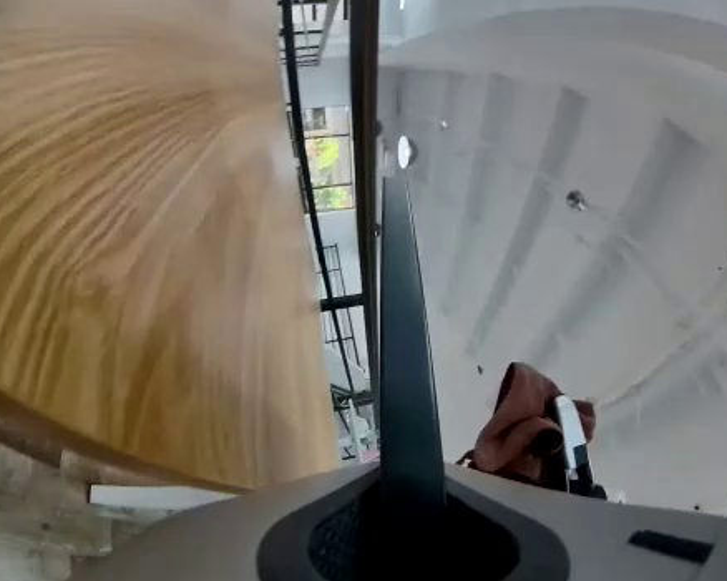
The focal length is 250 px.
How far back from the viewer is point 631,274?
1.776 meters

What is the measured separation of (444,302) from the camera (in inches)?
246.27

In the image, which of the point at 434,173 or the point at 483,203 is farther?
the point at 434,173

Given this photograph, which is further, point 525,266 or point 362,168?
point 525,266

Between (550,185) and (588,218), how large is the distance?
823mm

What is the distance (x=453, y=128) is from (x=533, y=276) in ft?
12.837

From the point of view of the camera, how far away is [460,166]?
5.118 meters

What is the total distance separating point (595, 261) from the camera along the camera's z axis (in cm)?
225.9

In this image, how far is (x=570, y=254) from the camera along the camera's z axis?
263.7 centimetres

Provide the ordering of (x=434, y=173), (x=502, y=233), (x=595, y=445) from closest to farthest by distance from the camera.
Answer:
(x=595, y=445)
(x=502, y=233)
(x=434, y=173)

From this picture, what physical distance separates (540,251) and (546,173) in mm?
1139

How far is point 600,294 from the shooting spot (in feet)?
7.168

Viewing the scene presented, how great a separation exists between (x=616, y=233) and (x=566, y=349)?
5.428 ft

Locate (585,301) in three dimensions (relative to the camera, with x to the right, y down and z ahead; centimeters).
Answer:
(270.1, 1.8, 240.2)

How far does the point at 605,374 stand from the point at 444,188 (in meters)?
5.193

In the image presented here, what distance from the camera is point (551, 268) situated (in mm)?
2968

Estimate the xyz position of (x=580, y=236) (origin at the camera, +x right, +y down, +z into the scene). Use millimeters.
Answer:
(2616, -796, 2462)

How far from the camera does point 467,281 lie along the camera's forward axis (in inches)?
205.89

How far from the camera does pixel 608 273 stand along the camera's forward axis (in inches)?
81.76

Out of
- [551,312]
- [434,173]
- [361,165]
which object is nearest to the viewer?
[361,165]

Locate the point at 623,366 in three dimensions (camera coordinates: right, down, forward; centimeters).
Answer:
(282.0, 70.1, 179.1)

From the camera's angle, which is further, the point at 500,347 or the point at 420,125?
the point at 420,125

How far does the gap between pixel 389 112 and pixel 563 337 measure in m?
7.146
